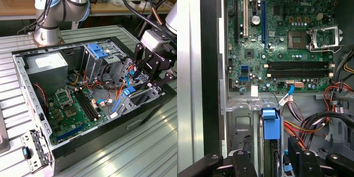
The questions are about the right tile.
Is the disk located at <270, 125> nearer the camera than the spot at <349, 29> is? Write 1 for yes and 0 for no.
1

depth from camera for the spot at <326, 42>
Reply in plain English.
Looks like 340 mm.

The spot at <187, 51> is how far from the camera? Reply in plain English.
It's about 337 mm away.

I need to know which of the spot at <219, 27> and the spot at <252, 94> is farther from the camera. Reply in plain English.
The farther one is the spot at <252, 94>.

What distance separates the spot at <312, 97> from the camera? Reply in plain English.
Somewhere near 352 mm.

How far is the spot at <299, 104> from me, looking through this camera? Reply in plain English.
Estimated at 350 mm.

